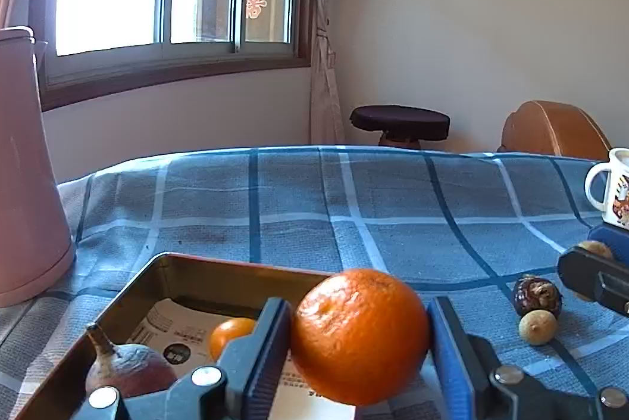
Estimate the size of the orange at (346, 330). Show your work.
Actual size ≈ 4.2 cm
Endpoints: (297, 308), (420, 364)
Size in pixels = √((420 - 297)² + (364 - 308)²) = 135 px
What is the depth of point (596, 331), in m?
0.23
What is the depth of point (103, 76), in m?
0.90
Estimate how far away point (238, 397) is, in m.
0.07
